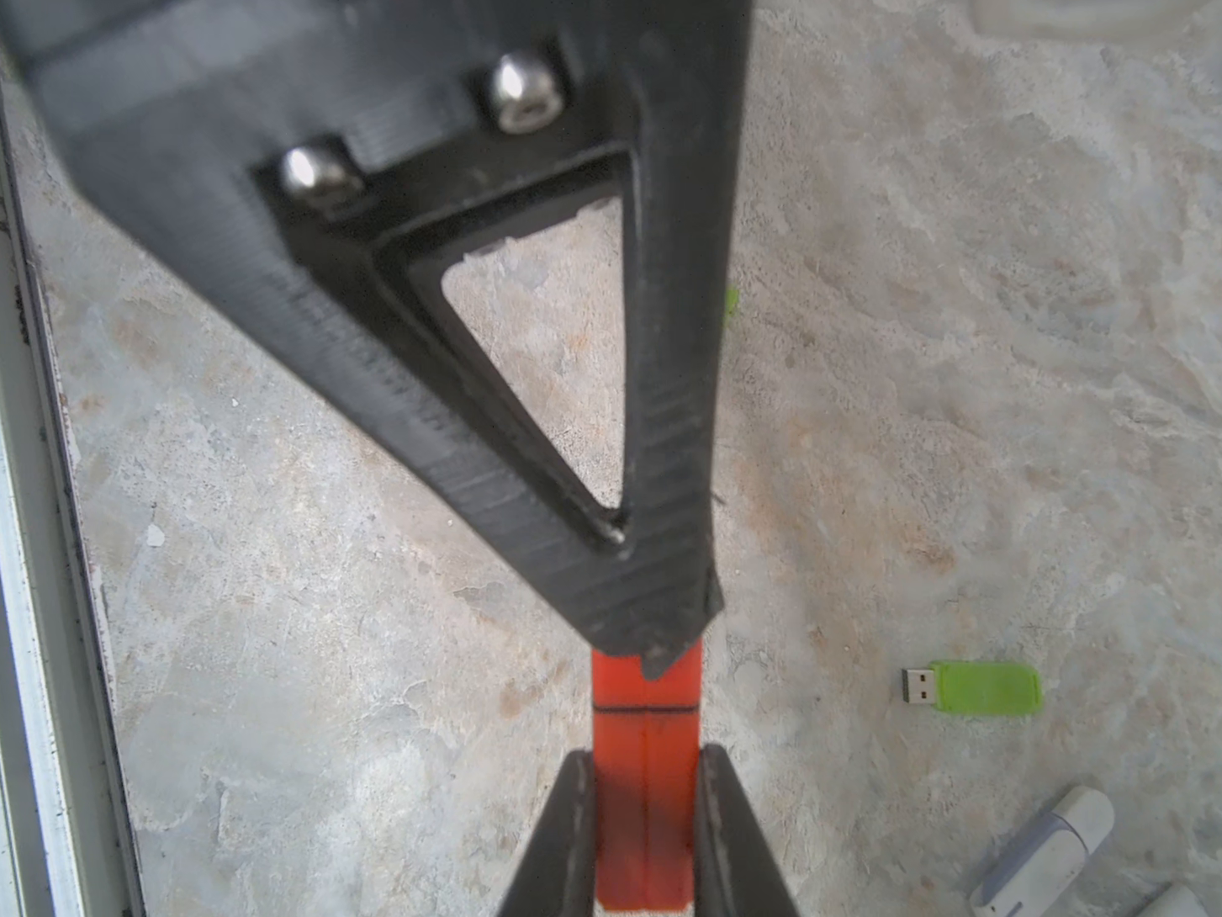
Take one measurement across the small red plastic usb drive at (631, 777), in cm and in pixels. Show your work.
Actual size ~ 1.5 cm
Opposite edges: (596, 778), (696, 776)
Size in pixels = sqrt((696 - 596)**2 + (778 - 776)**2) = 100 px
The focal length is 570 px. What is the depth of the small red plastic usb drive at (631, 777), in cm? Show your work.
Depth = focal length * actual size / size in pixels = 570 * 1.5 / 100 = 8.6 cm
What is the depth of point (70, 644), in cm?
21.0
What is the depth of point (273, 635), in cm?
21.6
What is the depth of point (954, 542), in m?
0.245
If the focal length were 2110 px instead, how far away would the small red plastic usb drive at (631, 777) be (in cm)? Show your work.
Depth = focal length * actual size / size in pixels = 2110 * 1.5 / 100 = 31.6 cm
